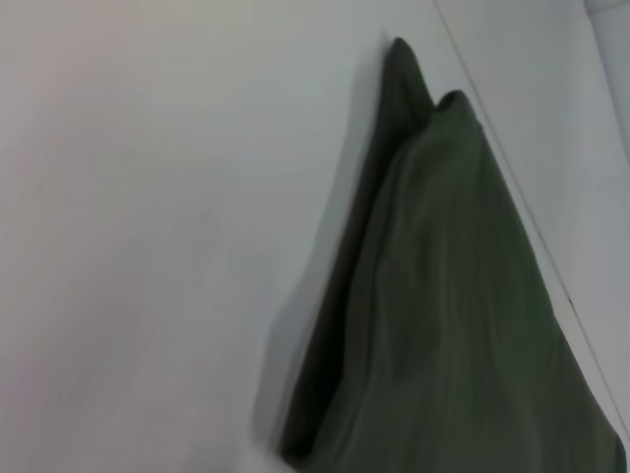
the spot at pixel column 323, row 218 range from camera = 9.6 in.
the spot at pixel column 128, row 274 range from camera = 6.3 in.
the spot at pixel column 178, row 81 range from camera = 7.3 in.
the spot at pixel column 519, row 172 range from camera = 19.3 in.
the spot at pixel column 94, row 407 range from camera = 5.8 in.
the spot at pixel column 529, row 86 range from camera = 22.1 in.
